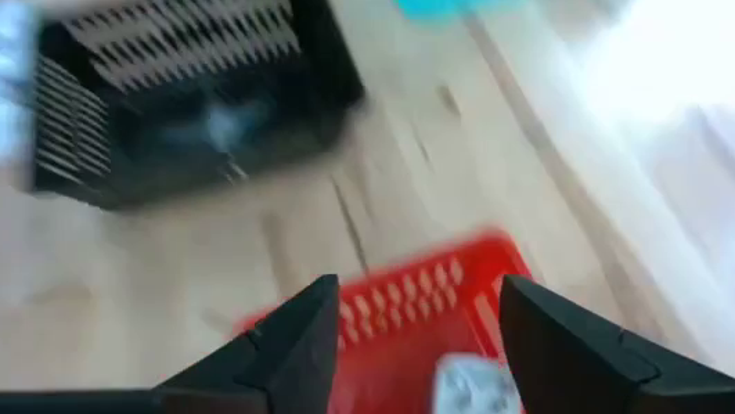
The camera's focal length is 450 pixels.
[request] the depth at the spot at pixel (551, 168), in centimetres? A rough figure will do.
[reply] 26cm
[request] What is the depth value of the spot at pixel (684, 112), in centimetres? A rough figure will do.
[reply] 28cm
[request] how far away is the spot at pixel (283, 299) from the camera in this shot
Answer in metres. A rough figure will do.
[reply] 0.23m
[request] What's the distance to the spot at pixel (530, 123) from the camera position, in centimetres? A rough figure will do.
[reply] 28cm
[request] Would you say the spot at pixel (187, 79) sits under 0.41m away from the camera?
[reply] yes
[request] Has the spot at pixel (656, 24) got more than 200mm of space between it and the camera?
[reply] yes
